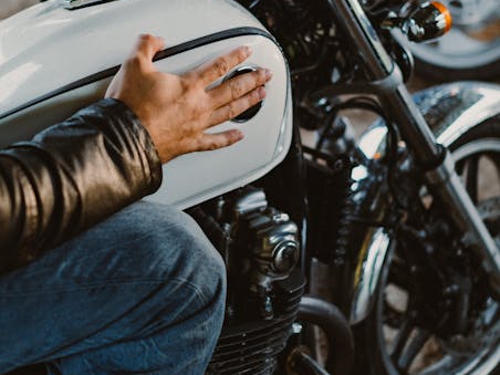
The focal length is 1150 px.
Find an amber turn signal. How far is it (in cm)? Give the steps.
Pixel: (428, 22)
Opposite edges: (405, 33), (449, 12)
Size in the image = sqrt((449 - 405)^2 + (33 - 12)^2) = 49 px
Actual size ≈ 6.8 cm
Depth = focal length * actual size / size in the image = 1150 * 6.8 / 49 = 159.6 cm
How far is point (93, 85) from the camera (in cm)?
132.1
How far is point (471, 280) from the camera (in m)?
1.850
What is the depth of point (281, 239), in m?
1.414
